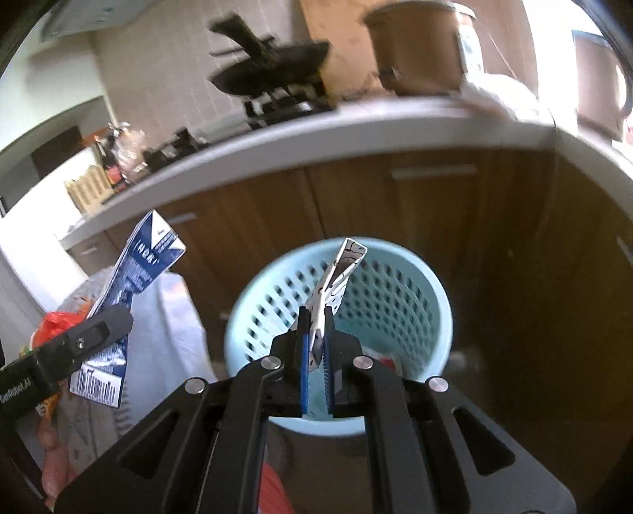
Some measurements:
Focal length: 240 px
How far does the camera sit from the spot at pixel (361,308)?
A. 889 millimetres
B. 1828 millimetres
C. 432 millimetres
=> C
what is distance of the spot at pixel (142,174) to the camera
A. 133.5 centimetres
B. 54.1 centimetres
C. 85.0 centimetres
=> B
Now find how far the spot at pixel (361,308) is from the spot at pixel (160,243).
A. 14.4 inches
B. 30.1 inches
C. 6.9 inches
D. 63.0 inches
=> A
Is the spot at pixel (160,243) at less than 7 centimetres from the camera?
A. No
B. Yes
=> A
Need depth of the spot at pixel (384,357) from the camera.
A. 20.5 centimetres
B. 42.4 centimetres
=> B
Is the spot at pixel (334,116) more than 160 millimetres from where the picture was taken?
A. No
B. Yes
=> B
